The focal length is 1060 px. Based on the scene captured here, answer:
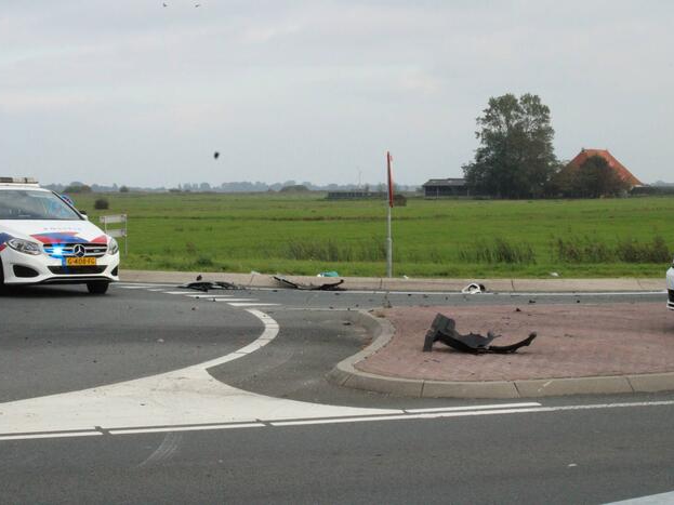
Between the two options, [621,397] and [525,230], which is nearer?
[621,397]

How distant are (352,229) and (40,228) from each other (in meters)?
40.5

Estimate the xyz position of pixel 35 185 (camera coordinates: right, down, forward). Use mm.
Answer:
(-5251, -1167, 18396)

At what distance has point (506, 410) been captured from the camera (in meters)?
7.92

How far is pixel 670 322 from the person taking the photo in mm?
12625

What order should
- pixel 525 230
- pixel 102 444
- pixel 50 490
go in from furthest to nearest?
pixel 525 230 → pixel 102 444 → pixel 50 490

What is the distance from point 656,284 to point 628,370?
11.5m

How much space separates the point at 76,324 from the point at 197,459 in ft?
22.5

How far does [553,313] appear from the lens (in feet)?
44.8

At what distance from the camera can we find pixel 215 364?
396 inches

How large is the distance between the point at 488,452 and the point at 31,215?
38.8ft

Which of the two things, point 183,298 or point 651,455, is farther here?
point 183,298

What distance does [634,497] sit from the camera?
5550 millimetres

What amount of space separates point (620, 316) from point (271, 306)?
5120 millimetres

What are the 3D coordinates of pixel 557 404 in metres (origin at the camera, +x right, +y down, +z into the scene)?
(1.69, 1.17, 8.13)

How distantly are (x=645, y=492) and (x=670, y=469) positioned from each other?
57cm

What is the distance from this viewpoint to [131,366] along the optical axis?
9.98 metres

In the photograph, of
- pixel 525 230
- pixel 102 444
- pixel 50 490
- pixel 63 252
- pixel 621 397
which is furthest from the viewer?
pixel 525 230

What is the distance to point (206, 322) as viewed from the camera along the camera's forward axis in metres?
13.4

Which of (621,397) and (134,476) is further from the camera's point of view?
(621,397)

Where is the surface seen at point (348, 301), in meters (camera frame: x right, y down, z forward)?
(0.19, 0.77, 16.70)

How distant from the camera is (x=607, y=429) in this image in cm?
727

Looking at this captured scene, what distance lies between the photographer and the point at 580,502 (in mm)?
5510
